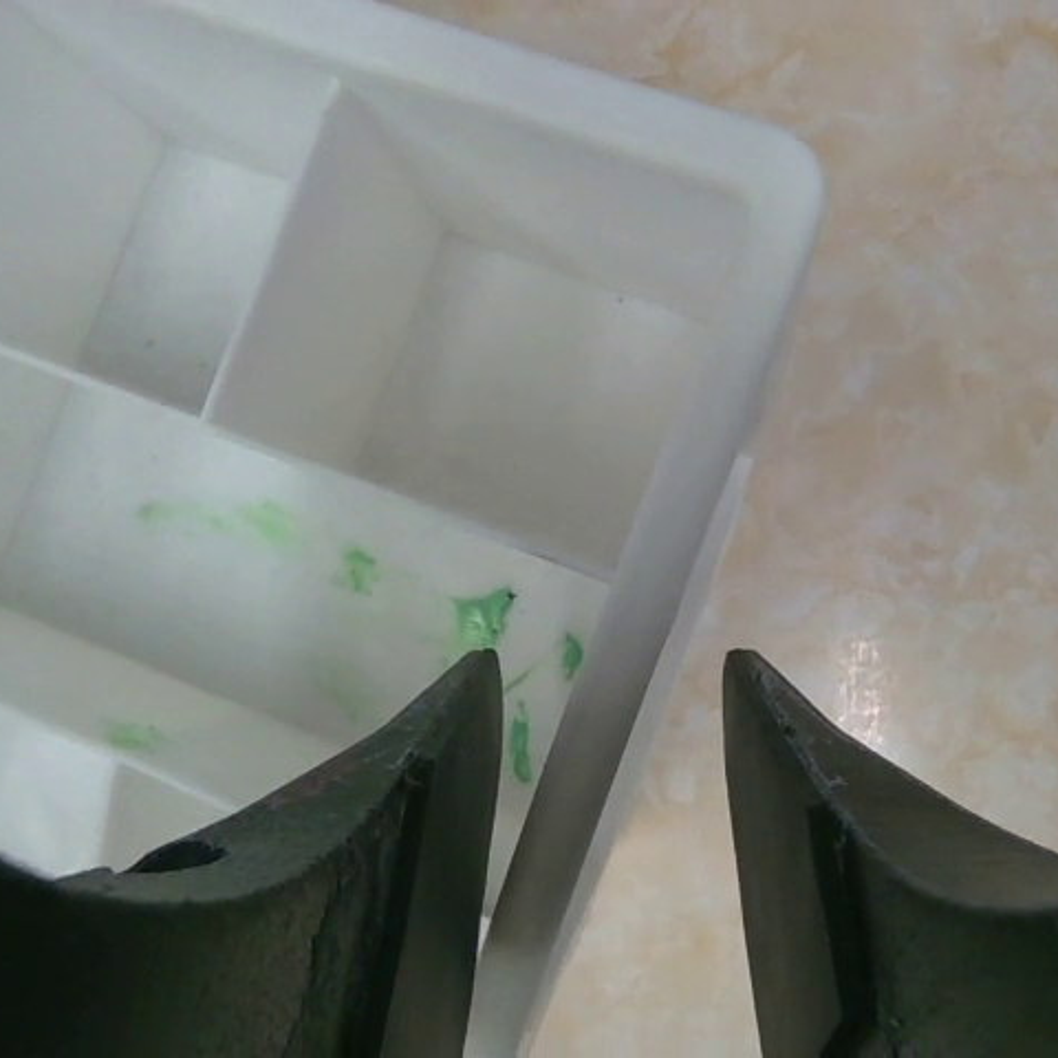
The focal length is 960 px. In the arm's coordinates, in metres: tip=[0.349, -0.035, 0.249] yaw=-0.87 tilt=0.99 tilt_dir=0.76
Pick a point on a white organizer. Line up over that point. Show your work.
White organizer: at (316, 285)
Spot straight below the gripper: (612, 666)
Offset right in the image ≈ -0.047 m
Offset up in the image ≈ 0.059 m
Image right, in the arm's axes = (cos(yaw), sin(yaw)) = (cos(-0.87), sin(-0.87)) = (0.645, -0.764)
Image up, in the arm's axes = (-sin(yaw), cos(yaw)) = (0.764, 0.645)
Move = offset right · image right + offset up · image up = -0.047 · (0.645, -0.764) + 0.059 · (0.764, 0.645) = (0.015, 0.074) m
New position = tip + move = (0.349, -0.035) + (0.015, 0.074) = (0.364, 0.039) m
Length of the move = √(0.015² + 0.074²) = 0.076 m
Lined up before moving (within 0.02 m)? 0.076 ≥ 0.02, so no
